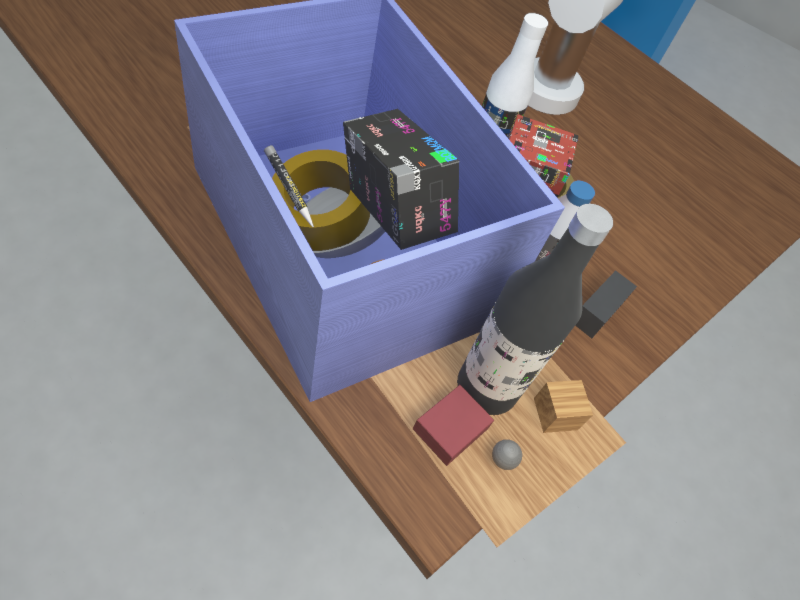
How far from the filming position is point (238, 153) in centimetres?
61.6

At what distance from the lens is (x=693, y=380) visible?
1.843 m

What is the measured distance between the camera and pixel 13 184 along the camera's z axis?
1.827 meters

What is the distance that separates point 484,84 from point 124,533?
1.185 metres

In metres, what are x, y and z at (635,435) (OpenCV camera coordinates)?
(0.641, 0.369, 1.709)

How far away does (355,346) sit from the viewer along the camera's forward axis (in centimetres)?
63.5

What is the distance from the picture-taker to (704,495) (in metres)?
1.644

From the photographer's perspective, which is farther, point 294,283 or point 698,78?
point 698,78

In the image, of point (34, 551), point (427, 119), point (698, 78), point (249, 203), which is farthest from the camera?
point (698, 78)

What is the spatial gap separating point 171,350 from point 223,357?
0.133m

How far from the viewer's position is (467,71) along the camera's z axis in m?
1.080

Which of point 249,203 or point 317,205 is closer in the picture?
point 249,203

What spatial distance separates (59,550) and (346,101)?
1.124m

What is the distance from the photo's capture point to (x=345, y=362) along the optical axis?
0.654m

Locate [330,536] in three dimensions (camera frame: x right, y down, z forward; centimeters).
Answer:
(-15.9, 54.0, 143.2)

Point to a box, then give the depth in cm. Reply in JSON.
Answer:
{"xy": [402, 177], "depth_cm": 55.5}

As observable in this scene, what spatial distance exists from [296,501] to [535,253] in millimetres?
1023

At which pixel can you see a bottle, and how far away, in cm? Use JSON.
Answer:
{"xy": [515, 76], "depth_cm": 81.9}

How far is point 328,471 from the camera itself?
151.4 cm
